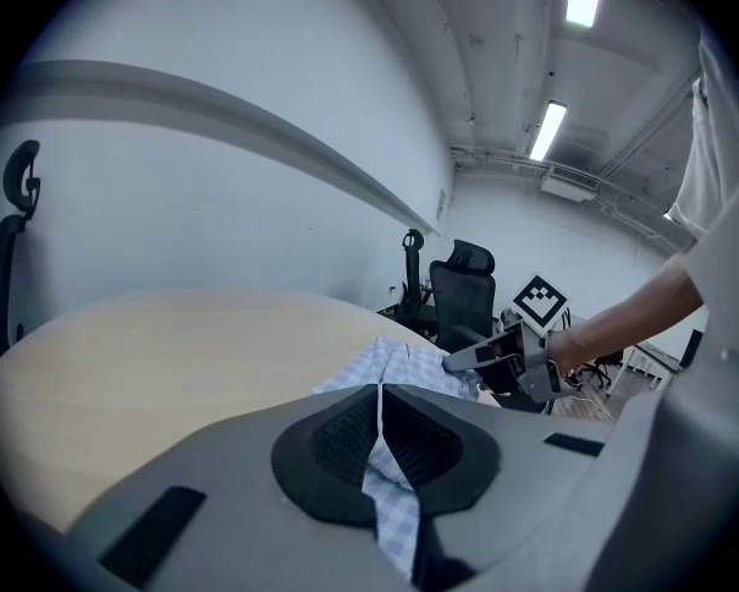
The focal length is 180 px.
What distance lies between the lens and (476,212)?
337.7cm

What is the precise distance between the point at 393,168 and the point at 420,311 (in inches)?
53.76

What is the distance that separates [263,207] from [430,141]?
2.441 meters

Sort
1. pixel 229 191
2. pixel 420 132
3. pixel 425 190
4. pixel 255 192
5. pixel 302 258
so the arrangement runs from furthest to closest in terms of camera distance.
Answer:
pixel 425 190 > pixel 420 132 > pixel 302 258 > pixel 255 192 > pixel 229 191

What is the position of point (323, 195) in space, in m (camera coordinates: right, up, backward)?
(-0.332, 0.709, -1.196)

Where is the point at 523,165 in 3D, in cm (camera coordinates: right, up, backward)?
(277.6, 237.9, -231.5)

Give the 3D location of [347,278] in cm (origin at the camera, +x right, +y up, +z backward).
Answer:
(-20.8, 16.7, -173.8)

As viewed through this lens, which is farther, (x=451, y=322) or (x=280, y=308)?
(x=451, y=322)

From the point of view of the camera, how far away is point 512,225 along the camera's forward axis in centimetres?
300.9

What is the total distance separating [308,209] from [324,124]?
21.23 inches

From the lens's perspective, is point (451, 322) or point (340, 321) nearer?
point (340, 321)

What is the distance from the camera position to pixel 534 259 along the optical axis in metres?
2.846

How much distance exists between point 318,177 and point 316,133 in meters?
0.311

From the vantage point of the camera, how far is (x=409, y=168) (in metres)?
1.789

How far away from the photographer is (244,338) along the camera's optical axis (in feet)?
1.057

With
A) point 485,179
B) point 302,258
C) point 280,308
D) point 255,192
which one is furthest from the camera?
point 485,179

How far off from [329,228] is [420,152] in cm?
164.0

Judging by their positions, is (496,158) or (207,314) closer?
(207,314)

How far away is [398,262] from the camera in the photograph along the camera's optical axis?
2.629 m

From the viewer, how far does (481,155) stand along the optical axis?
2.603 meters

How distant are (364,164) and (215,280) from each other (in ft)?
4.074

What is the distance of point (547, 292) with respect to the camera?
175mm

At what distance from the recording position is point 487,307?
1.030 meters
